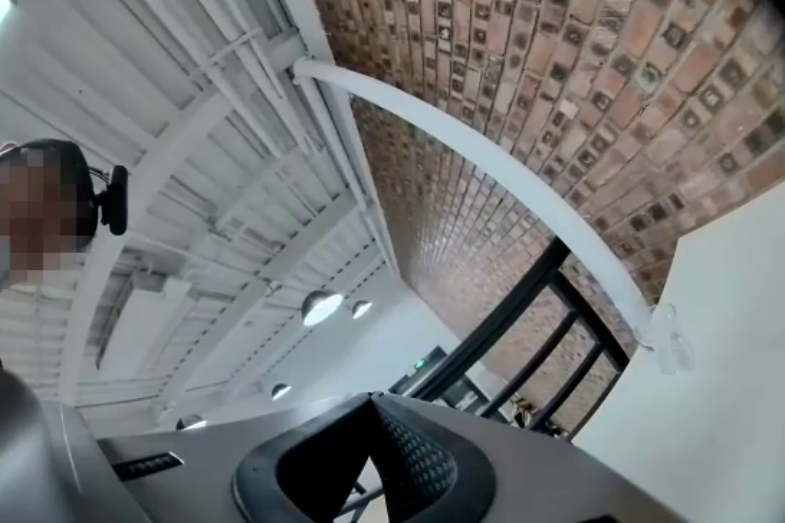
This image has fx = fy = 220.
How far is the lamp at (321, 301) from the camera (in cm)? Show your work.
Real size: about 46.0 cm
Endpoints: (303, 321), (332, 291)
Size in pixels = sqrt((332 - 303)^2 + (321 - 291)^2) = 42 px
Depth = focal length * real size / size in pixels = 220 * 46.0 / 42 = 241.0 cm
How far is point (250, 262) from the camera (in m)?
2.614
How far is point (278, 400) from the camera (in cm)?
515.2
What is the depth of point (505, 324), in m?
0.677
